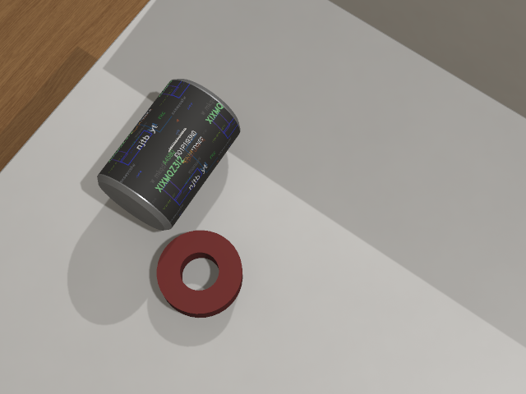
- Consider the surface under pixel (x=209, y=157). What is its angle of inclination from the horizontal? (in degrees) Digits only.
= 65
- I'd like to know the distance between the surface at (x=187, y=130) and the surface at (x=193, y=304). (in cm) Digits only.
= 14.1
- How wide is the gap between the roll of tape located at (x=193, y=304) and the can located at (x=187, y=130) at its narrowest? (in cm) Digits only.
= 0.8
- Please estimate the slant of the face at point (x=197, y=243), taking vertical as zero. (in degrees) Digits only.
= 90
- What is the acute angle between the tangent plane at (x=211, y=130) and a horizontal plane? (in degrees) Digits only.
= 42
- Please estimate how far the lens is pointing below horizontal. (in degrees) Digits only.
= 71
